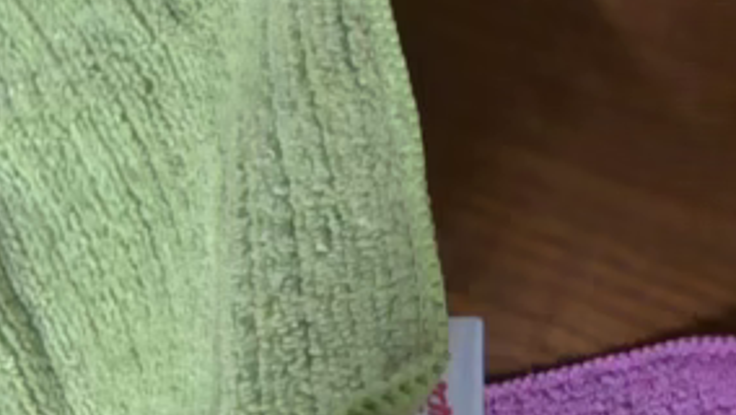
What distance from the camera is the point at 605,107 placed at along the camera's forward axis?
0.20m

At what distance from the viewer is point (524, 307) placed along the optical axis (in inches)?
7.88

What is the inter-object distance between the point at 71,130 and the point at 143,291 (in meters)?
0.04

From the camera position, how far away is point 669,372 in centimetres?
19.7

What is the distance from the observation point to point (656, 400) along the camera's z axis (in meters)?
0.20

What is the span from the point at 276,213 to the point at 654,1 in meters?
0.11

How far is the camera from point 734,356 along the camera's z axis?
0.636 ft

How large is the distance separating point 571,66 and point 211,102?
0.278ft

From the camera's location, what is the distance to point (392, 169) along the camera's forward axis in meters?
0.14

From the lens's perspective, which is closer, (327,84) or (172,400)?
(327,84)

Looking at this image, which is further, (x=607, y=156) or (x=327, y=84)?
(x=607, y=156)

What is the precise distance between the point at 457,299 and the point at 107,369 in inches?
3.29

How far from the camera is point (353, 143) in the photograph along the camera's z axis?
0.469 feet

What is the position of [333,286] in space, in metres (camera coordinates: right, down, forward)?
(-0.006, 0.013, 0.135)

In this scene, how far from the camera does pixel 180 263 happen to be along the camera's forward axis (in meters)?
0.19

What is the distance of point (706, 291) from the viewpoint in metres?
0.20

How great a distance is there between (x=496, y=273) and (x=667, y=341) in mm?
43

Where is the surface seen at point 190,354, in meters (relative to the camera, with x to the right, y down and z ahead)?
(-0.040, 0.033, 0.191)

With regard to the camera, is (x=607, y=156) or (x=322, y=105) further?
(x=607, y=156)

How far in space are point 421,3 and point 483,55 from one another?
0.02 meters

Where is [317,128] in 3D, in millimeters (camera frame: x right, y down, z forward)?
(-9, -14, 143)
